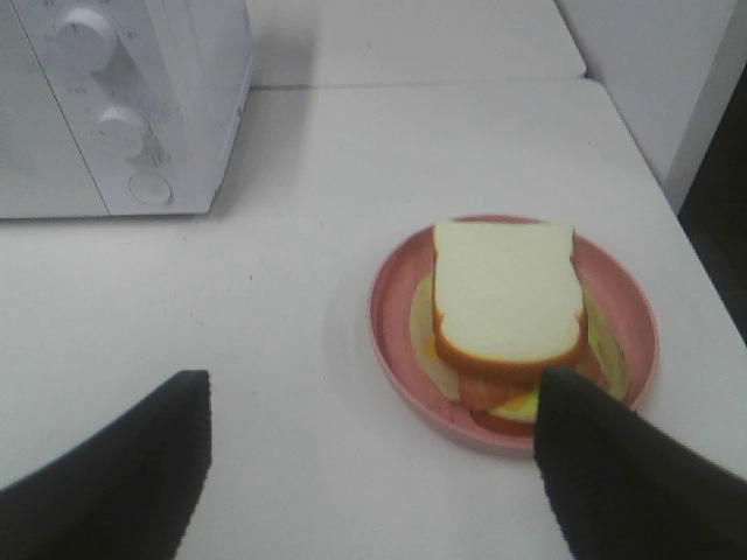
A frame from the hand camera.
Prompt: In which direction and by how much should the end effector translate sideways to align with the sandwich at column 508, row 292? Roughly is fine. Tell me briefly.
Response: Looks like 4 in right.

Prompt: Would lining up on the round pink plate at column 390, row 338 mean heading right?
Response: yes

